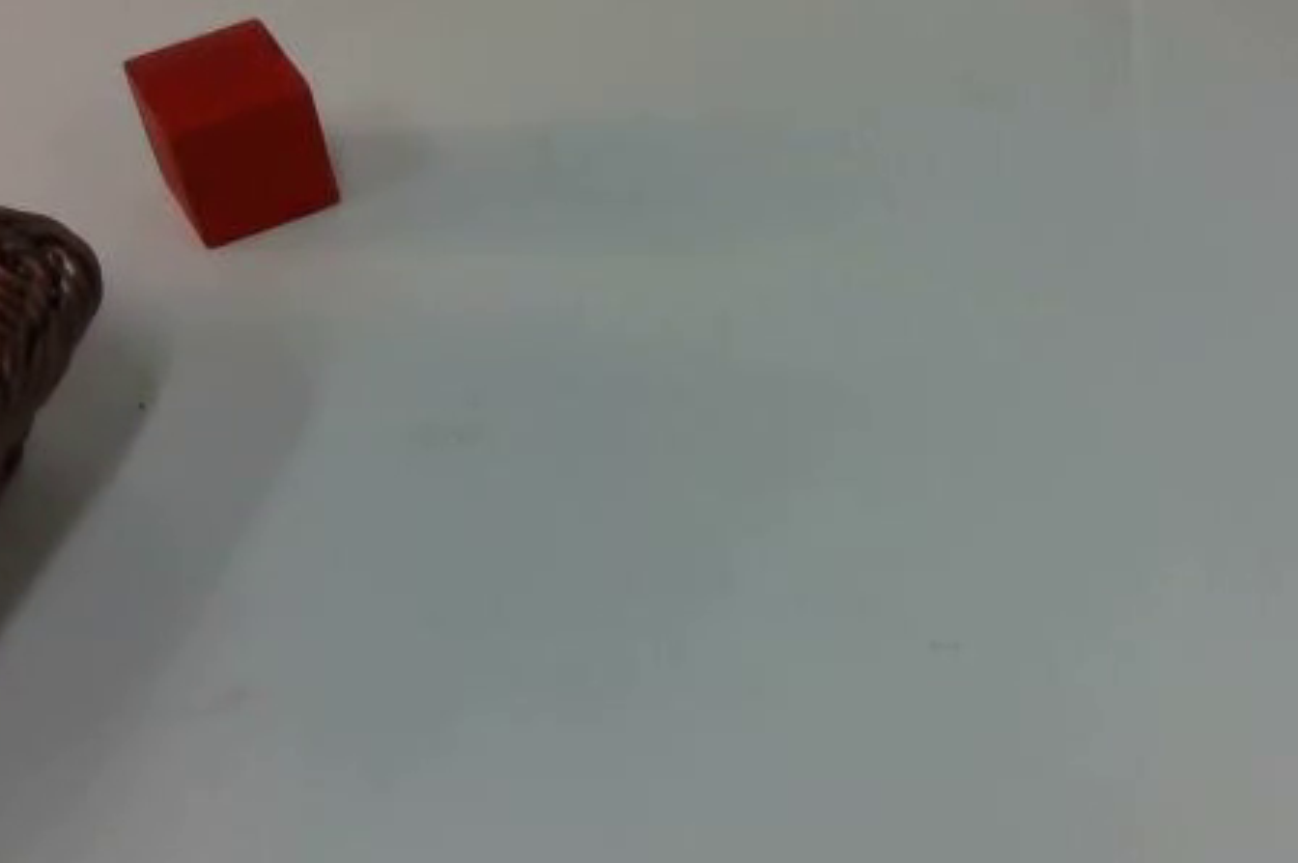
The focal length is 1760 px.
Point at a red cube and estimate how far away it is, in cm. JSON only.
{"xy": [233, 128], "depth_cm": 58.2}
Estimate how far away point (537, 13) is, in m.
0.699
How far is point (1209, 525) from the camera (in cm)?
51.5
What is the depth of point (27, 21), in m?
0.703
